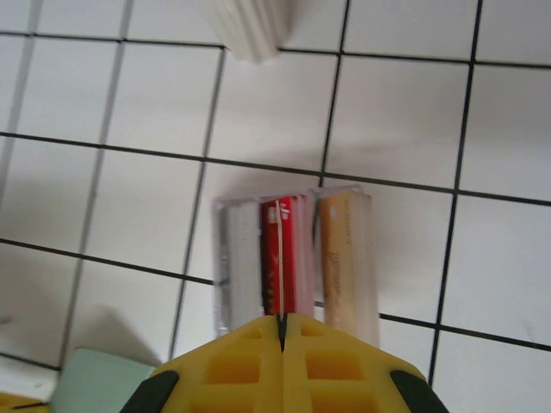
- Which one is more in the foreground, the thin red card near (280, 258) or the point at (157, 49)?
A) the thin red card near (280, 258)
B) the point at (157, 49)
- A)
